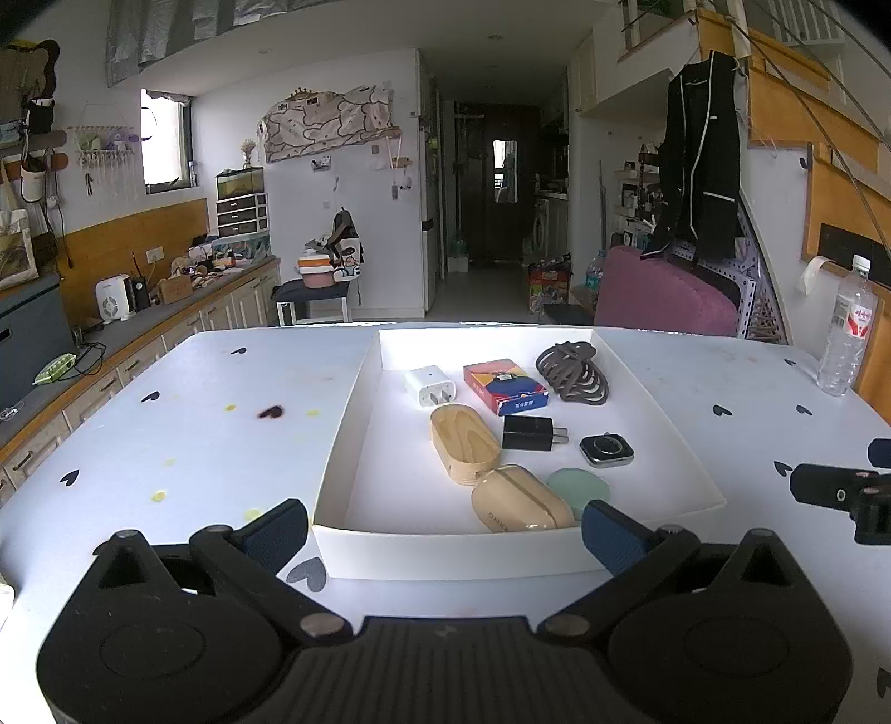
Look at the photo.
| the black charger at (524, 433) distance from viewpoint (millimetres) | 351 |
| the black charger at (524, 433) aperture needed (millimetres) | 30 |
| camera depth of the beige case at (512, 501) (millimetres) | 257 |
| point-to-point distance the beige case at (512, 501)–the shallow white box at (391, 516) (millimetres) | 94 |
